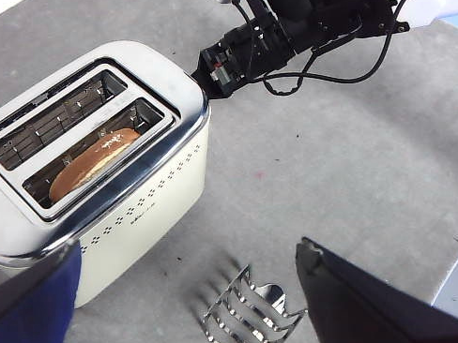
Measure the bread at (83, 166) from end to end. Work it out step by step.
True span ≈ 9.9 cm
Edges: (48, 195), (131, 129)
Span in the image = √((131 − 48)² + (195 − 129)²) = 106 px
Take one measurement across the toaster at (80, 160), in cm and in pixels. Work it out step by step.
True span ≈ 21.7 cm
Edges: (23, 92), (152, 246)
Span in the image = √((152 − 23)² + (246 − 92)²) = 201 px
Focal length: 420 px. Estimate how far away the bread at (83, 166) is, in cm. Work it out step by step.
Distance = focal length × true span ÷ span in the image = 420 × 9.9 ÷ 106 = 39.2 cm
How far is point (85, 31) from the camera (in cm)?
72.2
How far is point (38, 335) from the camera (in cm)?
10.1
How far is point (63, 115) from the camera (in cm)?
43.3
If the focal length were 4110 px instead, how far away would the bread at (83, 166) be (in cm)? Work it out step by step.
Distance = focal length × true span ÷ span in the image = 4110 × 9.9 ÷ 106 = 383.9 cm
